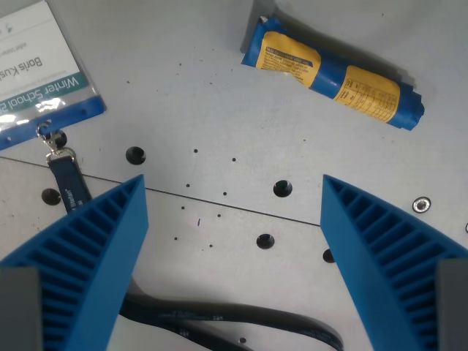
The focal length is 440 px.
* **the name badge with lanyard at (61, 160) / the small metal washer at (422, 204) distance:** 13.6 inches
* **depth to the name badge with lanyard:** 16.1 inches
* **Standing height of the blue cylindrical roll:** 1.3 inches
